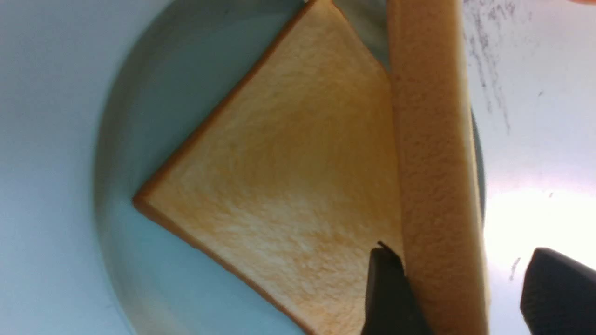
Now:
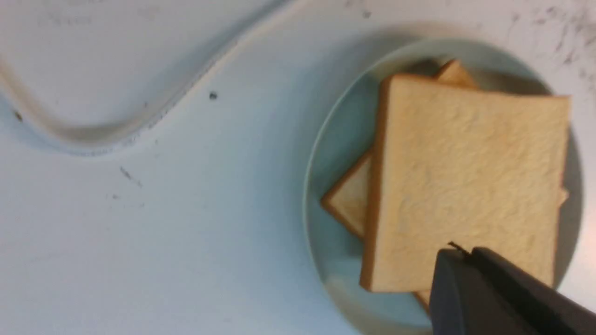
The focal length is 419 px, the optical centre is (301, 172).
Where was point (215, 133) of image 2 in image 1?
out of view
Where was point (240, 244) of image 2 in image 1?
out of view
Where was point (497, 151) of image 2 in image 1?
hidden
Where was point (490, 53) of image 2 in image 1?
out of view
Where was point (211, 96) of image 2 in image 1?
out of view
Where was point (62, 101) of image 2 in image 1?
out of view
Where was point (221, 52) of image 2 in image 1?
out of view
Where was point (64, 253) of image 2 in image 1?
out of view
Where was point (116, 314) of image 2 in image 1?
out of view
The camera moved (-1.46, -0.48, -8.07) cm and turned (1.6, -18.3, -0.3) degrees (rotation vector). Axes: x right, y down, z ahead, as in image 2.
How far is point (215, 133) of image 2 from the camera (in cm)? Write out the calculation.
Same point in image 1: out of view, so can't triangulate
Estimated depth ≈ 22.4 cm
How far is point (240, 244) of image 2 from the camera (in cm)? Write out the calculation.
Same point in image 1: out of view, so can't triangulate
Estimated depth ≈ 23.1 cm
